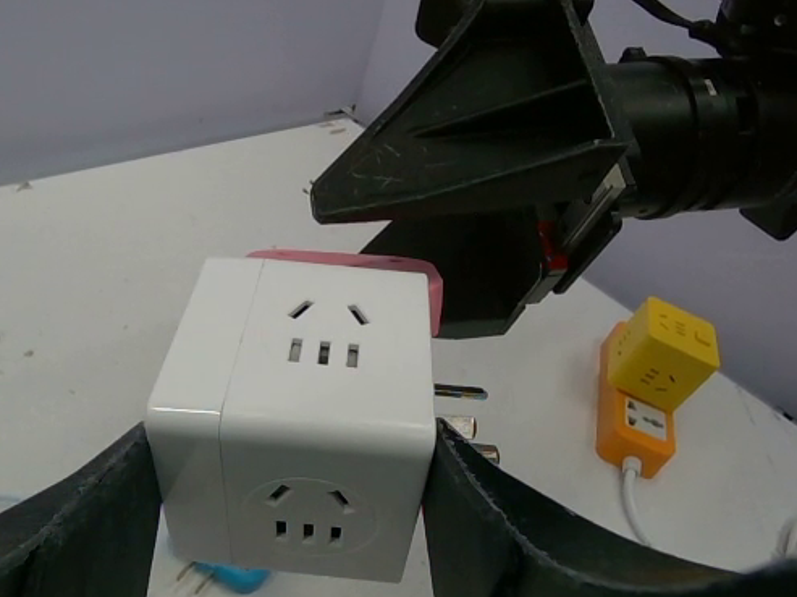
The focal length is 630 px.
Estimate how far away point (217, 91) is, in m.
0.739
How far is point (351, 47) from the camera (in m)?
0.845
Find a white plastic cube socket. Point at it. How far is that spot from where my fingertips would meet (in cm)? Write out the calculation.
Where the fingertips would meet: at (297, 433), depth ≈ 14.8 cm
White plastic cube socket: at (291, 427), depth ≈ 12.3 cm
Forward = object depth - fingertip depth = 12.3 - 14.8 = -2.5 cm
Right of the fingertips ≈ 0.0 cm
Down from the fingertips ≈ -0.5 cm
Straight-line distance = √(forward² + right² + down²) = √((-2.5)² + 0.0² + (-0.5)²) = 2.5 cm
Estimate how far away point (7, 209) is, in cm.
55.4
